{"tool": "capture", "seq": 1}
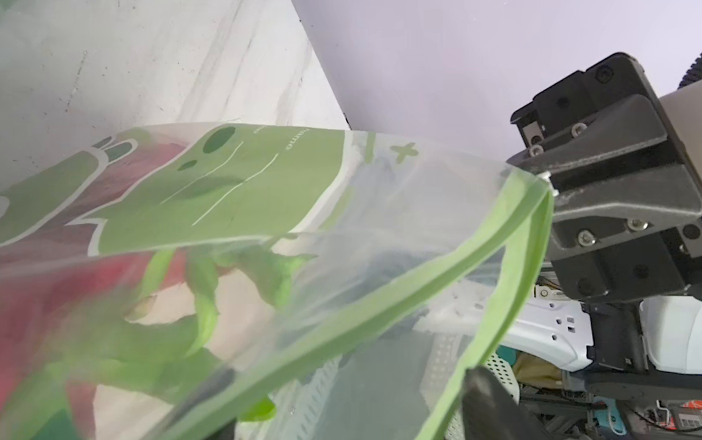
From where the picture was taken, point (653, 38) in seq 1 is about 51.9 cm away.
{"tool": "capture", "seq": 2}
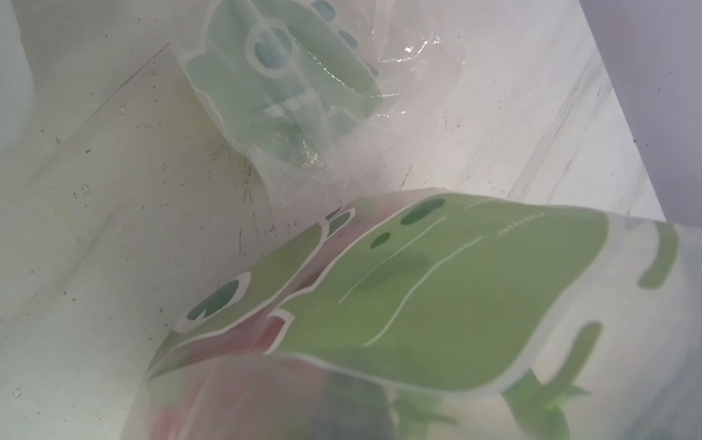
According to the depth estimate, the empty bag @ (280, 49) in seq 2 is 32.7 cm from the camera.
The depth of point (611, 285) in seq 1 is 20.0 cm.
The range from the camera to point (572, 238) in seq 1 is 19.3 cm.
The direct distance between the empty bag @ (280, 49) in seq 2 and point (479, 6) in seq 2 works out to 23.7 cm.
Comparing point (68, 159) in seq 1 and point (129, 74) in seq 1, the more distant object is point (129, 74) in seq 1.
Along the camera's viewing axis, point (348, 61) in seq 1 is 69.2 cm out.
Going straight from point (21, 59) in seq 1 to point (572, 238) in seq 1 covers 38.6 cm.
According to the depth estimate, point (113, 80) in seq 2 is 27.6 cm from the camera.
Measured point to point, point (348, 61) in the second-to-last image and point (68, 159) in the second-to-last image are 48.0 cm apart.
